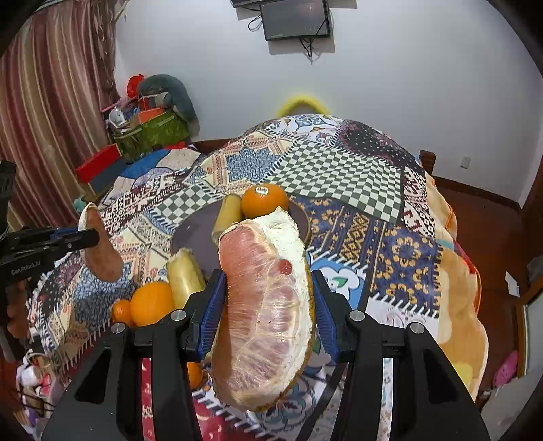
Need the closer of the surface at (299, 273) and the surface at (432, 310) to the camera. surface at (299, 273)
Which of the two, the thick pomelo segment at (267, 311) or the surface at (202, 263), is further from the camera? surface at (202, 263)
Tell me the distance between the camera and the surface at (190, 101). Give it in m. 1.364
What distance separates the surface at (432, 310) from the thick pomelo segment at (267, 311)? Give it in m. 0.208
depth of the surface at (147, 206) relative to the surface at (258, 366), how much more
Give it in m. 0.289
